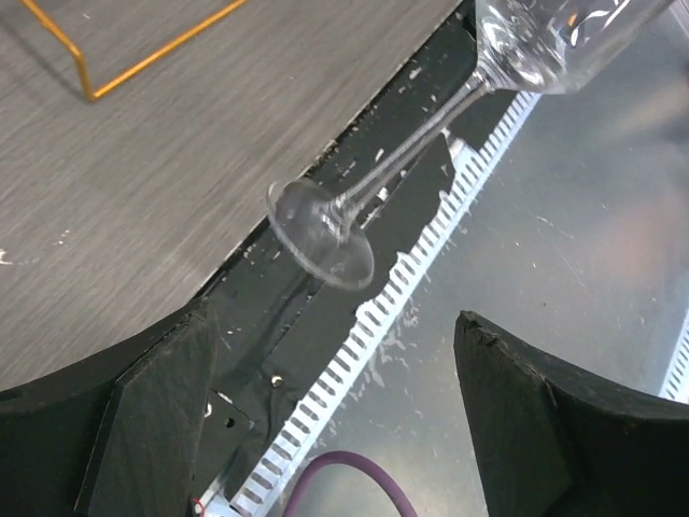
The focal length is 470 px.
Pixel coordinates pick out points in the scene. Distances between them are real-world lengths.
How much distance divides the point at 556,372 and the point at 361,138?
327 millimetres

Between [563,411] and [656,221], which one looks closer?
[563,411]

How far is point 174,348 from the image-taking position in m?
0.11

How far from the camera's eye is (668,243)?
576 mm

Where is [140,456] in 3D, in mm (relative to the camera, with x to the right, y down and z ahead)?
(-40, 39, 91)

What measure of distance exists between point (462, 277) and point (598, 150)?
0.26m

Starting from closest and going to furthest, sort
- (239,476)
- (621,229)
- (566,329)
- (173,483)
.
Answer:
(173,483)
(239,476)
(566,329)
(621,229)

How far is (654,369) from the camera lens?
1.746 feet

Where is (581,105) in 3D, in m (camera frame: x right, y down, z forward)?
(0.275, -0.178, 0.533)

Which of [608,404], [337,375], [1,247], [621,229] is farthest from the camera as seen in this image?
[621,229]

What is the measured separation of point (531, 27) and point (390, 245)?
0.23 m

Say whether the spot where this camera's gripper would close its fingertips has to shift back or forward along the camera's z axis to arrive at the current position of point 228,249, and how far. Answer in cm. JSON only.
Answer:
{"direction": "forward", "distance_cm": 18.0}

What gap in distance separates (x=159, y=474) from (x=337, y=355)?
25.9 cm

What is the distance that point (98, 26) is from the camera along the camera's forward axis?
0.31 metres

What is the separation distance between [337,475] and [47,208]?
26.7 cm

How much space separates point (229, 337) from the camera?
12.68 inches

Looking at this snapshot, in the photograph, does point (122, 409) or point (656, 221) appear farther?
point (656, 221)

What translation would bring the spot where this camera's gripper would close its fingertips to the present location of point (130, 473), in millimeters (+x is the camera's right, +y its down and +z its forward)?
(-38, 22, -63)

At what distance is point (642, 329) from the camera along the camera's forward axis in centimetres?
53.0

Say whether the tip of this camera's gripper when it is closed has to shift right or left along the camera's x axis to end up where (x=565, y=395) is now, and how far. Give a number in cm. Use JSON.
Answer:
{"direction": "right", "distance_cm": 3.9}

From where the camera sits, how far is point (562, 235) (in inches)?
19.22

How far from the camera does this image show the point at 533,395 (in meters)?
0.09

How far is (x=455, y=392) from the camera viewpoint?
39.9 cm

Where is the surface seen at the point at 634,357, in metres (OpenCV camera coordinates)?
(0.327, 0.111, 0.517)

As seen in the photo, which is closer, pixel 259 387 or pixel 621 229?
pixel 259 387

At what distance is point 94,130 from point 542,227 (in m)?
0.41

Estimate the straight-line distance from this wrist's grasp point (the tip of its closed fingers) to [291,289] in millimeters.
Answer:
201
